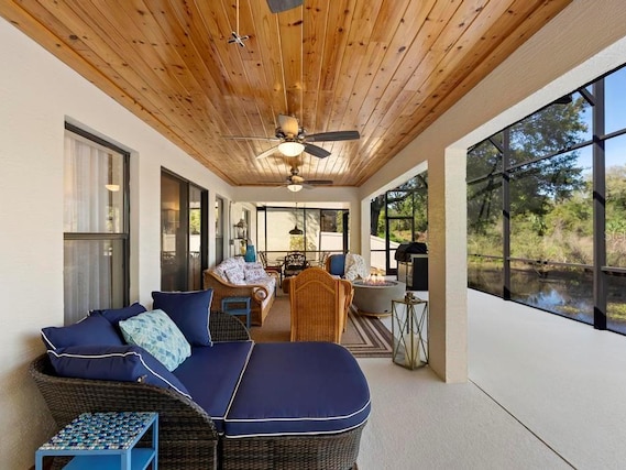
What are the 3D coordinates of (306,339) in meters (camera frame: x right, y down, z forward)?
(-0.08, 1.28, 3.60)

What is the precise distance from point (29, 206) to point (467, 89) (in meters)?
3.11

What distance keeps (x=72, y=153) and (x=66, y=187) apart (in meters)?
0.27

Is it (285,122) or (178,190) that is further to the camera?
(178,190)

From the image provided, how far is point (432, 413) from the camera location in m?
2.29

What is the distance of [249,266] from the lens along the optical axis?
625 centimetres

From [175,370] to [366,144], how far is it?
10.7ft

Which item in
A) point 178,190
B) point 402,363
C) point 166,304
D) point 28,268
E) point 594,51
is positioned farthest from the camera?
point 178,190

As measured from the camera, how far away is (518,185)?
19.8 ft

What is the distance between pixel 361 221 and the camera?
7.14m

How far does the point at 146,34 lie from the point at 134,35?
0.26ft

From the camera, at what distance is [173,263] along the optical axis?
13.2 ft

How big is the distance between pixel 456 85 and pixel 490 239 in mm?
5565

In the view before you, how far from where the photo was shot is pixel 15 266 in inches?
65.0

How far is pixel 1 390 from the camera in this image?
1574mm

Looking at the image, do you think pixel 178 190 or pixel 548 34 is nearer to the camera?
pixel 548 34

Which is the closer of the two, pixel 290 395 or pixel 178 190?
pixel 290 395

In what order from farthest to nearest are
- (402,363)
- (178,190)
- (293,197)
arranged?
(293,197) → (178,190) → (402,363)

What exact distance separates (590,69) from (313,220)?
997 cm

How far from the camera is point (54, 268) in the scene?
1.91m

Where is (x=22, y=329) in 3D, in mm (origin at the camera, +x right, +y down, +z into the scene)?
(-1649, 538, 1690)

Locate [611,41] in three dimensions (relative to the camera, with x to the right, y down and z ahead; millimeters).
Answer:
(1352, -877, 1311)

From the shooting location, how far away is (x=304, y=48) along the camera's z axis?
6.03ft
